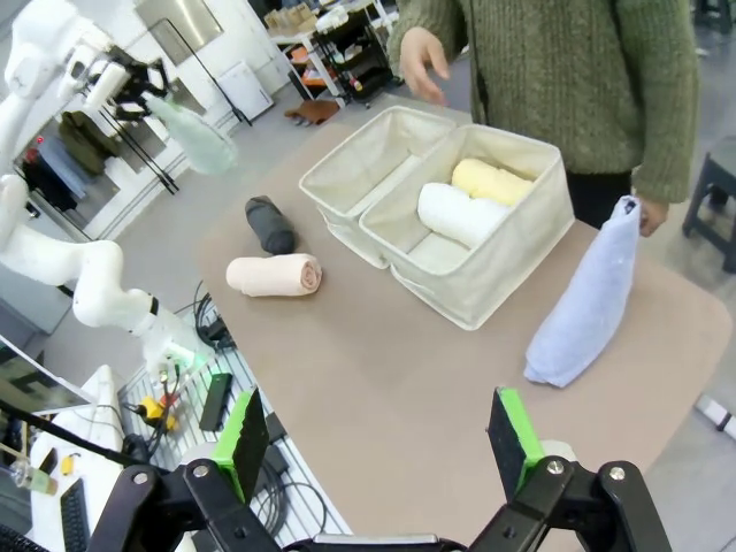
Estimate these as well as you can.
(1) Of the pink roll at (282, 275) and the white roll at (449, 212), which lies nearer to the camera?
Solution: the white roll
